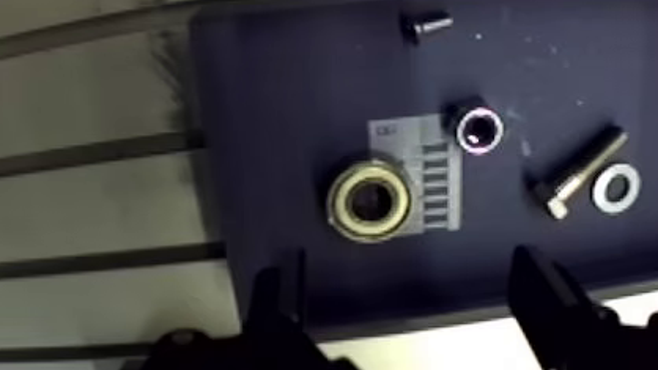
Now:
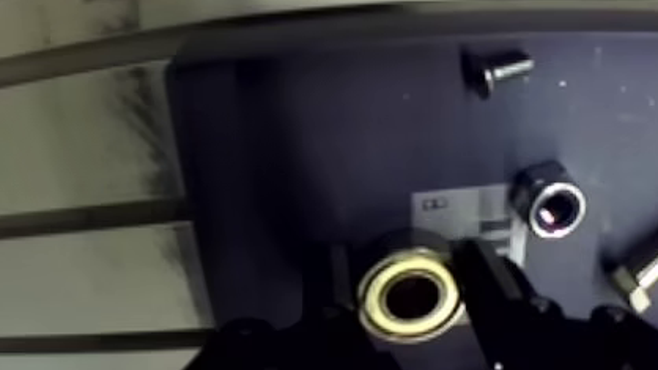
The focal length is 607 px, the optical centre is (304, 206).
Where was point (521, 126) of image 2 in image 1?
[449, 69]
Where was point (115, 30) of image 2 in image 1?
[148, 3]
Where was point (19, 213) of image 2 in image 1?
[65, 147]
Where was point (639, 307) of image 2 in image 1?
[559, 216]
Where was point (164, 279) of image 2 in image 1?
[179, 199]
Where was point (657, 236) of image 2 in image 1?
[571, 160]
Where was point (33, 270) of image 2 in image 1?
[73, 195]
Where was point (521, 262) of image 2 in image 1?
[459, 180]
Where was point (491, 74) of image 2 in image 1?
[421, 28]
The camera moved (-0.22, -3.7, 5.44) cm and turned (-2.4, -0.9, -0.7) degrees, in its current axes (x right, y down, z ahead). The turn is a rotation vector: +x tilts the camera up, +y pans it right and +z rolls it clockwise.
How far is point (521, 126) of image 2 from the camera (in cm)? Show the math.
Same point in image 1: (449, 69)
Lens distortion: too large to triangulate
Estimated depth ≈ 15.9 cm
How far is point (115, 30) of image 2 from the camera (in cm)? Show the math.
Same point in image 1: (148, 3)
Lens distortion: too large to triangulate
Estimated depth ≈ 15.1 cm
